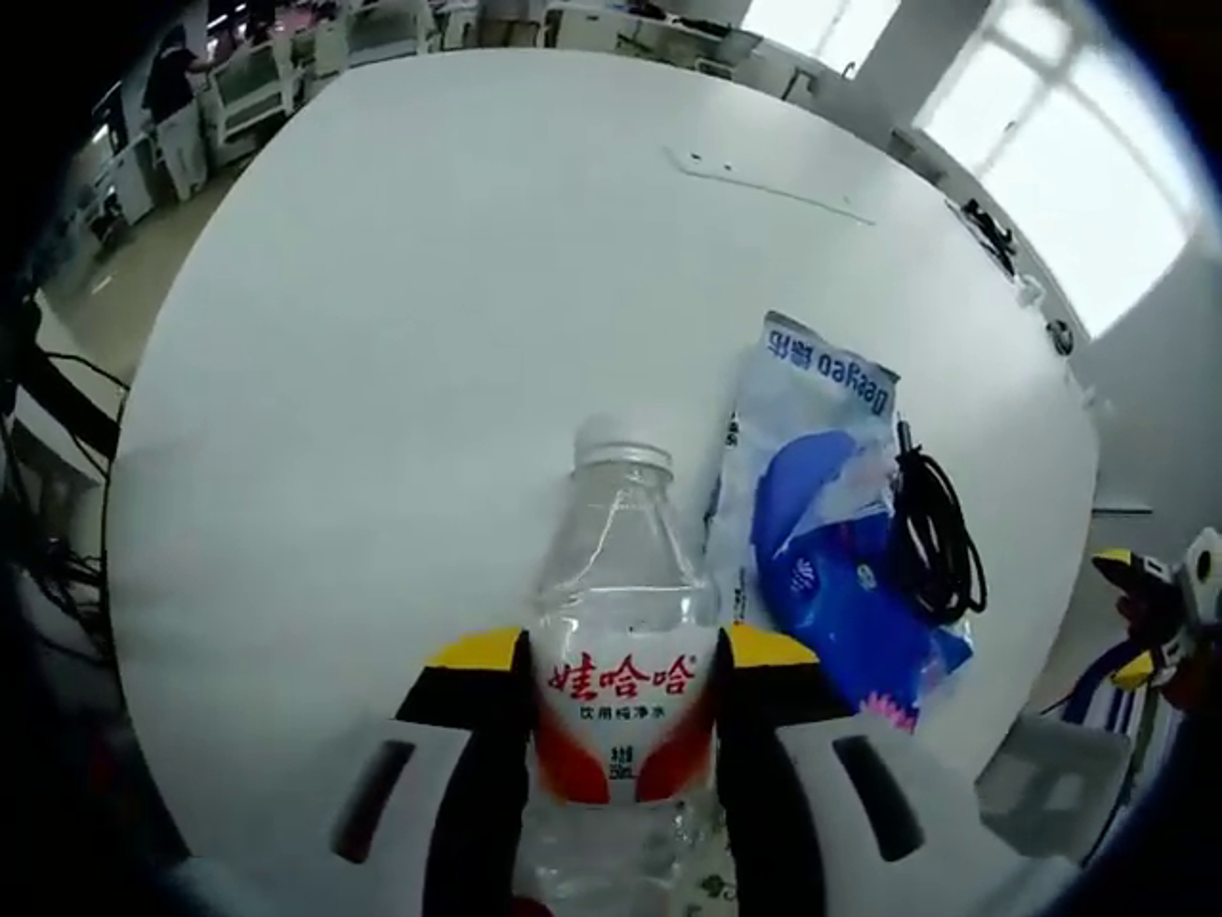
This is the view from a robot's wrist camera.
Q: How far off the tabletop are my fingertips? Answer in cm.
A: I'd estimate 2.5 centimetres.
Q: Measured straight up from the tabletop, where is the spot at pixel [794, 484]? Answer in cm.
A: It's 2.2 centimetres up.
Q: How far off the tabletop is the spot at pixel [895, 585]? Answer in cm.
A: Its height is 2.3 centimetres.
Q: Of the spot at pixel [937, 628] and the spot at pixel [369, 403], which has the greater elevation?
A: The spot at pixel [937, 628] is higher.
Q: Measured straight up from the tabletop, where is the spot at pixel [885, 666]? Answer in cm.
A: Its height is 2.0 centimetres.
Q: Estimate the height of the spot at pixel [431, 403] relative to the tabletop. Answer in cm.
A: Its height is 0.0 centimetres.
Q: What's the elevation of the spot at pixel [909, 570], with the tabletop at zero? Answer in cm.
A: It's 2.8 centimetres up.
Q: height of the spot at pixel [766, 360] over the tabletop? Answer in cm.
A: It's 1.5 centimetres up.
